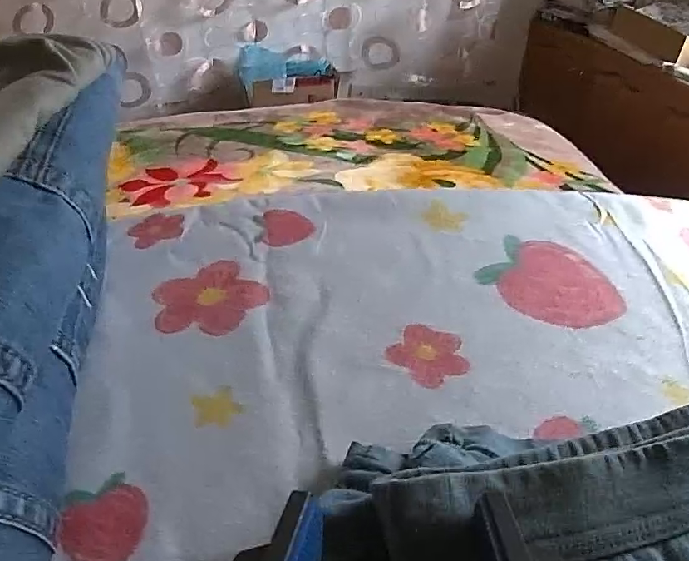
By my estimate, the point at (221, 125) is 1.143 m from the camera.
Between the point at (479, 460) and the point at (444, 164), the one more in the foreground is the point at (479, 460).
Measured from the camera, the point at (328, 305) is 0.229 m away.
The point at (633, 334) and the point at (328, 305) sit about 0.151 m from each other.
By my estimate, the point at (464, 86) is 1.960 m from the camera.
